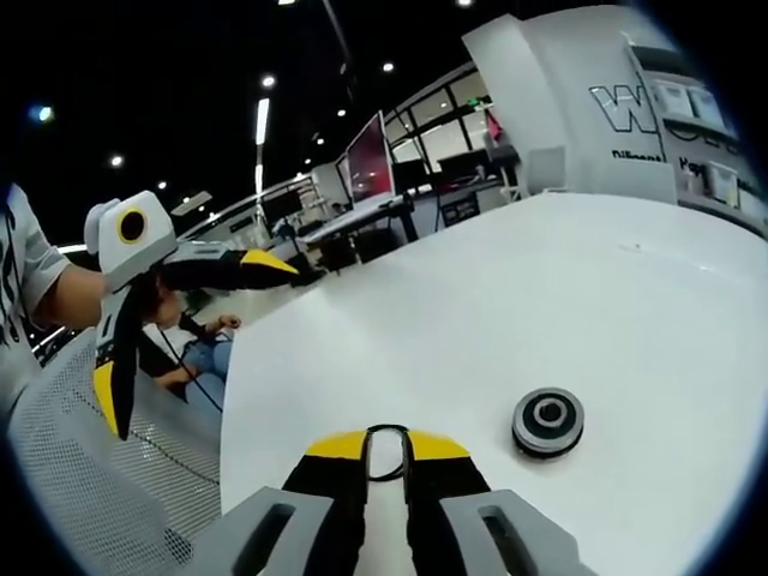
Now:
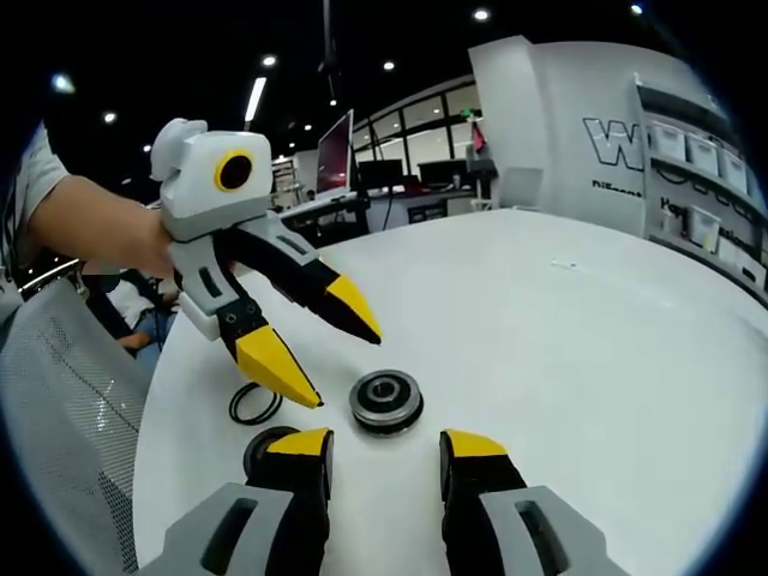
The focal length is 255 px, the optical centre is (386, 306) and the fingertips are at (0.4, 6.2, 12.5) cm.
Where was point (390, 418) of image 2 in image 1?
[563, 442]
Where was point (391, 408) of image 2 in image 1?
[559, 434]
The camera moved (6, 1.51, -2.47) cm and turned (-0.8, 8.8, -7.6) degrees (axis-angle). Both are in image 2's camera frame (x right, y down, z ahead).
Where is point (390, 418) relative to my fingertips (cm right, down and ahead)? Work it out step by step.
In image 1: (563, 442)
Lens distortion: too large to triangulate
Estimated depth ≈ 12.6 cm
Right of the camera ≈ 0.2 cm
Down from the camera ≈ 6.0 cm
From the fingertips = (right, down, depth) − fingertips = (0.2, 6.0, 12.6) − (0.4, 6.2, 12.5) = (-0.2, -0.2, 0.1) cm
Between the fingers? yes
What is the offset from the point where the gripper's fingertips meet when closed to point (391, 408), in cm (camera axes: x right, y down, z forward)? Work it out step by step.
In image 1: (559, 434)
Lens distortion: too large to triangulate
Estimated depth ≈ 13.2 cm
Right of the camera ≈ 0.3 cm
Down from the camera ≈ 5.6 cm
From the fingertips = (right, down, depth) − fingertips = (0.3, 5.6, 13.2) − (0.4, 6.2, 12.5) = (-0.1, -0.6, 0.7) cm
Between the fingers? maybe
